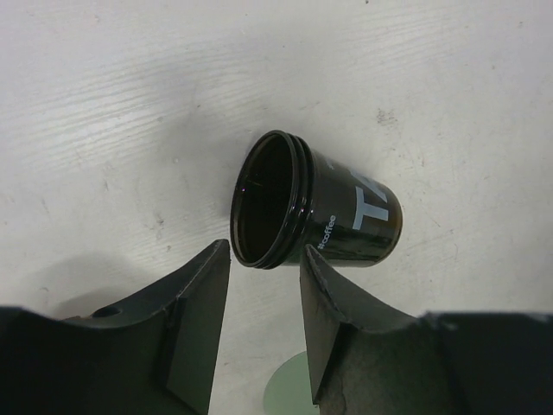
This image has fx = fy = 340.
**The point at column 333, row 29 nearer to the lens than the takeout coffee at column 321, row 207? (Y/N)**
N

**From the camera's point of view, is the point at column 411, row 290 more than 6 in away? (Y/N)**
Y

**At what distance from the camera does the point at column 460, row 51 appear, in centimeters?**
27.5

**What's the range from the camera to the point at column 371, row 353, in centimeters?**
4.7

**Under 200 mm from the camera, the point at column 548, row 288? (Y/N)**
N

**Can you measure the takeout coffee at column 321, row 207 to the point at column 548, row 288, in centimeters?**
36.4

